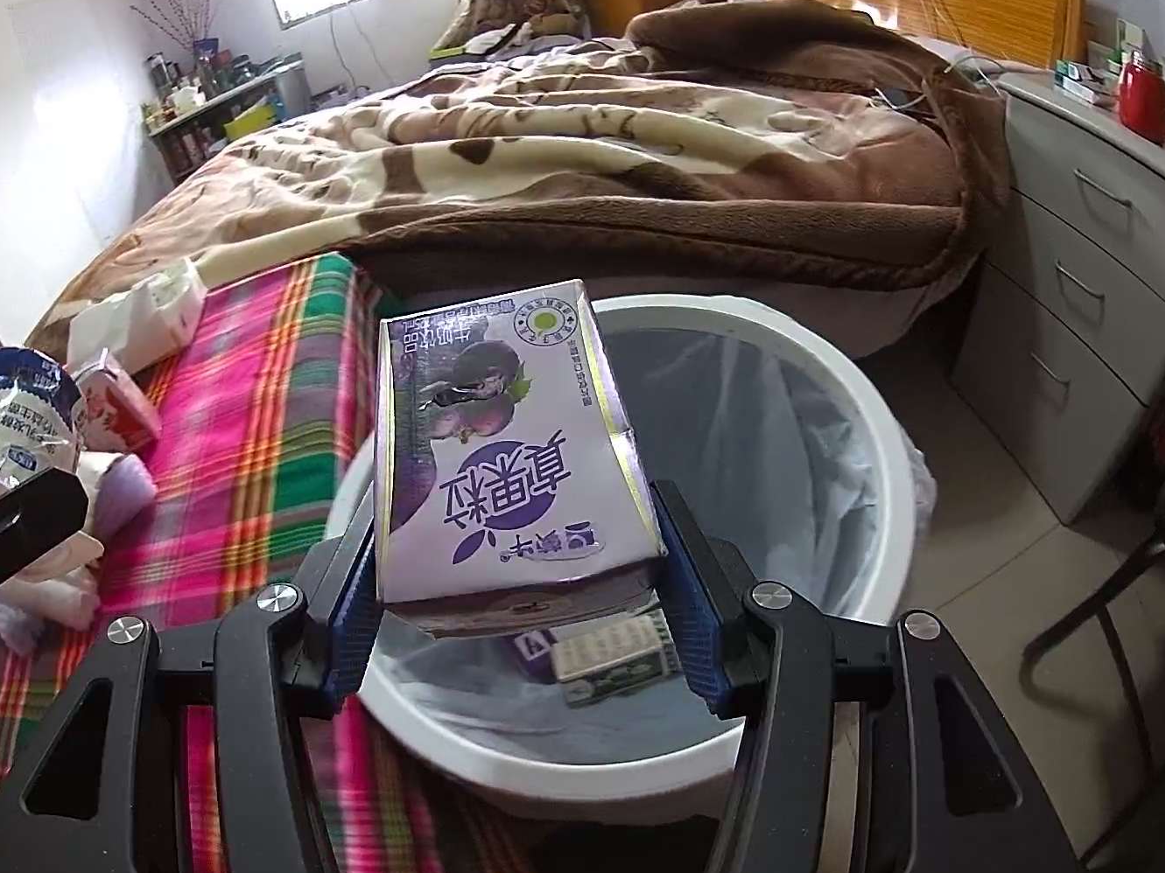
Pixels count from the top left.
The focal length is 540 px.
Query: How far away from the viewer does the bin at x=869, y=391 sit? Answer in centimeters.
Result: ~18.4cm
Query: narrower than 9.5cm, the purple milk carton at x=501, y=444? (yes/no)
Result: yes
